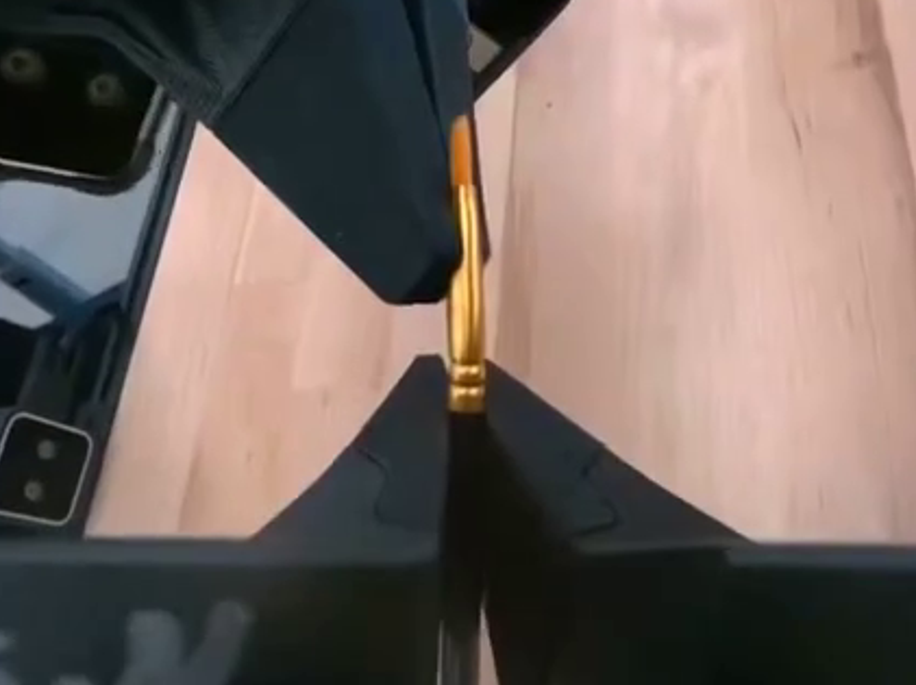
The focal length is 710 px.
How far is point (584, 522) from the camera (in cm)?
6.0
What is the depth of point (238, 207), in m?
0.37
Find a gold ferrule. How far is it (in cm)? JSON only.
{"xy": [462, 320], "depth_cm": 9.0}
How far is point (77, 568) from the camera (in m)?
0.03
